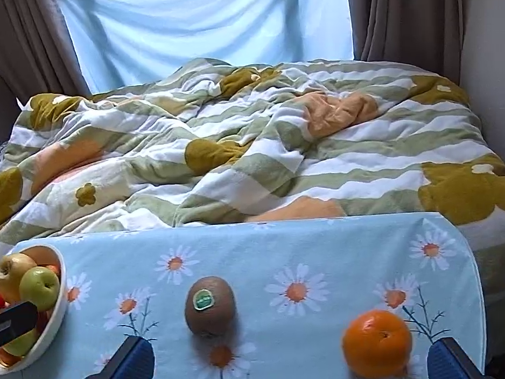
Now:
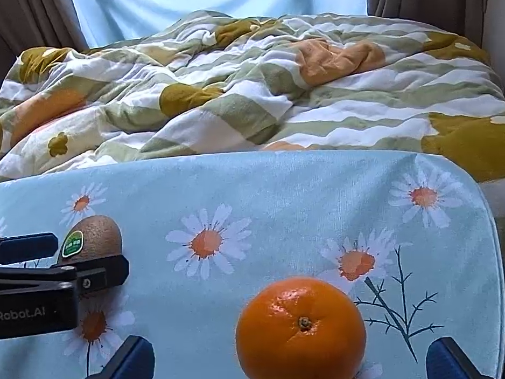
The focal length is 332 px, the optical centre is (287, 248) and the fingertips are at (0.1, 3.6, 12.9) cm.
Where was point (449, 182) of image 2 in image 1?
[447, 239]
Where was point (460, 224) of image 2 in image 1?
[456, 267]
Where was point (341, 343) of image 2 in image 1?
[404, 343]
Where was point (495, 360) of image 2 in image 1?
[481, 356]
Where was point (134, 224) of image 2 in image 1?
[235, 280]
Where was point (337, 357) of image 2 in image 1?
[402, 350]
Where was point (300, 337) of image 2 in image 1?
[384, 341]
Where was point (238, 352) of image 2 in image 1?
[345, 356]
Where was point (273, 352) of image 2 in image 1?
[372, 351]
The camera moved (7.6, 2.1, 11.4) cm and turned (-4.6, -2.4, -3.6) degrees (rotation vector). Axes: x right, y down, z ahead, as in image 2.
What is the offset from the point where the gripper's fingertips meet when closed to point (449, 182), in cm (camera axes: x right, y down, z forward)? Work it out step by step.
Same point in image 1: (447, 239)
Lens distortion: too large to triangulate
Estimated depth ≈ 21.3 cm
Right of the camera ≈ 11.5 cm
Down from the camera ≈ -4.7 cm
From the fingertips = (right, down, depth) - fingertips = (11.5, -4.7, 21.3) - (0.1, 3.6, 12.9) = (11.4, -8.3, 8.4) cm
Would closing now pinch that exact spot? no
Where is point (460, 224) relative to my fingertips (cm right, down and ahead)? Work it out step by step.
Same point in image 1: (456, 267)
Lens distortion: too large to triangulate
Estimated depth ≈ 19.3 cm
Right of the camera ≈ 11.1 cm
Down from the camera ≈ -1.6 cm
From the fingertips = (right, down, depth) - fingertips = (11.1, -1.6, 19.3) - (0.1, 3.6, 12.9) = (11.0, -5.2, 6.4) cm
Would closing now pinch that exact spot? no
